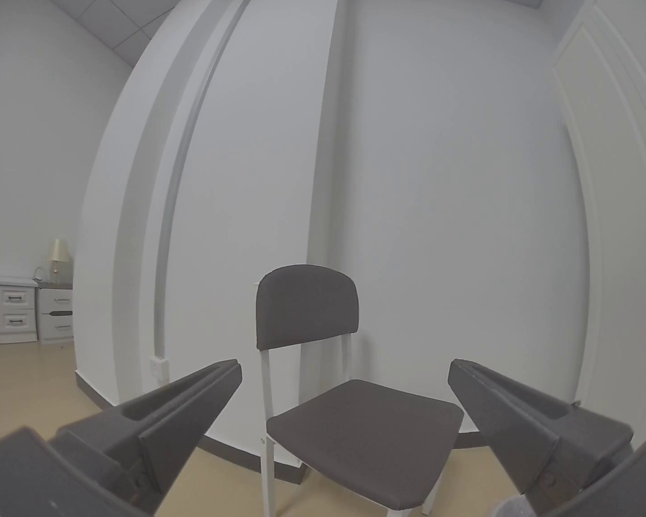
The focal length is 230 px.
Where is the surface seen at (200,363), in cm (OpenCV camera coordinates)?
(-46.7, 39.7, 79.2)

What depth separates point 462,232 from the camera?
0.859 meters

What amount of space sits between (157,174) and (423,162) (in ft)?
3.943

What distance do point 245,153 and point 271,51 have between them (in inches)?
22.35

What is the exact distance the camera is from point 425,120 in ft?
3.040

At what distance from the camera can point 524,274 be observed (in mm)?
775

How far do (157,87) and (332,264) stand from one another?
3.890 ft

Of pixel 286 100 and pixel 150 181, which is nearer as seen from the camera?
pixel 286 100

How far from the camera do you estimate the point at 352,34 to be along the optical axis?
1.062 meters

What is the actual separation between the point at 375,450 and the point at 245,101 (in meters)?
1.210

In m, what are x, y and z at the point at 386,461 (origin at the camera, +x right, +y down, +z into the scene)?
(0.107, 0.374, 0.335)

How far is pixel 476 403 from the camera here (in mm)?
65

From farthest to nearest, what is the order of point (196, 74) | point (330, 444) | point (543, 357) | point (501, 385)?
point (196, 74) > point (543, 357) > point (330, 444) > point (501, 385)

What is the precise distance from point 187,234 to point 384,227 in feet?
2.608

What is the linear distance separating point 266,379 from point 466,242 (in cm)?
87.4

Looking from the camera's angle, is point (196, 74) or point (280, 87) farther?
point (196, 74)

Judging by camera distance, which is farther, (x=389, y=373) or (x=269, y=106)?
(x=389, y=373)

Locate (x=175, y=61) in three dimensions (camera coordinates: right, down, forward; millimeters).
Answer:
(-767, -967, 829)

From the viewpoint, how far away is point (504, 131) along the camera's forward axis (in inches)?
32.45

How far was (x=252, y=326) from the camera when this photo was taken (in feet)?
2.439

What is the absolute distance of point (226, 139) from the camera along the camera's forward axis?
839mm

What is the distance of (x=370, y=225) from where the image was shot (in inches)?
37.70

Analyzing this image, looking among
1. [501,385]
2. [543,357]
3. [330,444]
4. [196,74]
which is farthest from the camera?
[196,74]
